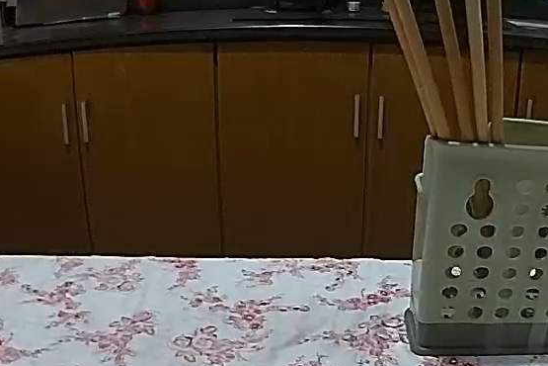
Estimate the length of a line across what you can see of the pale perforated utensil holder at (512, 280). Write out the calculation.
True size ≈ 15.6 cm
Opposite edges: (513, 353), (531, 121)
Size in the image = √((531 − 513)² + (353 − 121)²) = 233 px
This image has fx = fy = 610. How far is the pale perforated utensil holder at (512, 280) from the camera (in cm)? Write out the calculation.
Distance from the camera = focal length × true size ÷ size in the image = 610 × 15.6 ÷ 233 = 40.8 cm
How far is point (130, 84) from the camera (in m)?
1.434
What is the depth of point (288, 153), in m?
1.534
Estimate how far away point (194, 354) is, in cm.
39.0
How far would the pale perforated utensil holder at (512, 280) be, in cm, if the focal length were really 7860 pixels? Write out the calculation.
Distance from the camera = focal length × true size ÷ size in the image = 7860 × 15.6 ÷ 233 = 526.2 cm
